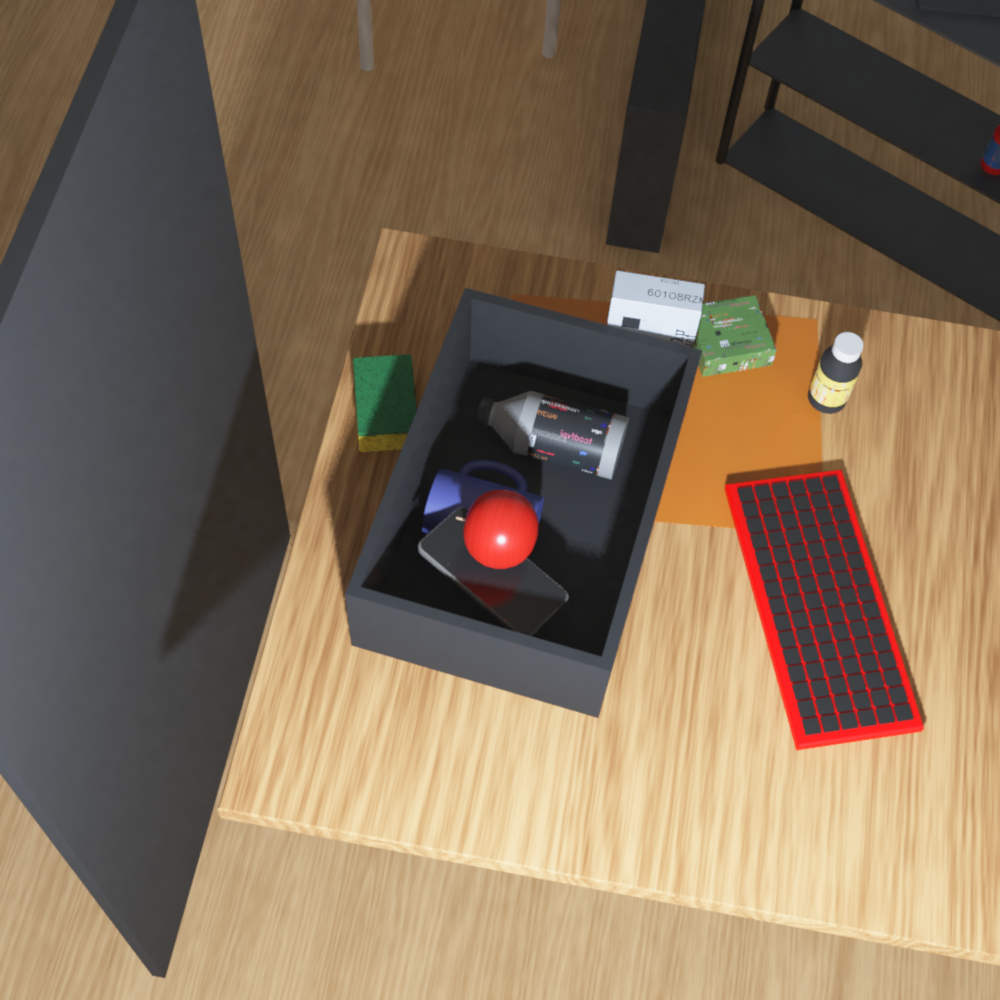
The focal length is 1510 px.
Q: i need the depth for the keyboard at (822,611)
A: Approximately 1.55 metres
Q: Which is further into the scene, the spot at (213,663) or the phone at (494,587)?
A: The spot at (213,663)
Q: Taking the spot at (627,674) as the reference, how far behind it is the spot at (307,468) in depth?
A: Approximately 1.11 metres
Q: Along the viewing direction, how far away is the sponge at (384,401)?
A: Approximately 1.63 metres
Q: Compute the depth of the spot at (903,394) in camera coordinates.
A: Approximately 1.71 metres
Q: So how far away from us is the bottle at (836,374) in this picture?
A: Approximately 1.63 metres
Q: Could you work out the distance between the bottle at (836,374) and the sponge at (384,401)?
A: Approximately 0.49 metres
